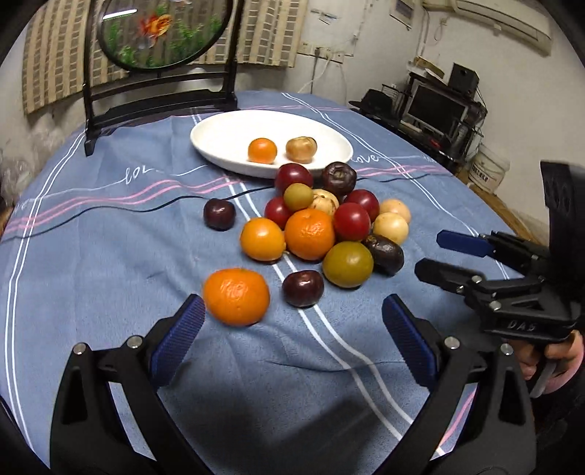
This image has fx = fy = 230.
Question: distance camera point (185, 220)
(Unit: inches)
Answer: 8 in.

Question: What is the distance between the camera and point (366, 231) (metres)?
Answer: 0.18 m.

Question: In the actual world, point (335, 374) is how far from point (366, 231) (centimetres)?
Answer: 11 cm.

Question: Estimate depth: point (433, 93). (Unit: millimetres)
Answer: 1130 mm.

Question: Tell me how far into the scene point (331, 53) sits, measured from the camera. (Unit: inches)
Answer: 41 in.

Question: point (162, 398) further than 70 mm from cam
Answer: Yes.

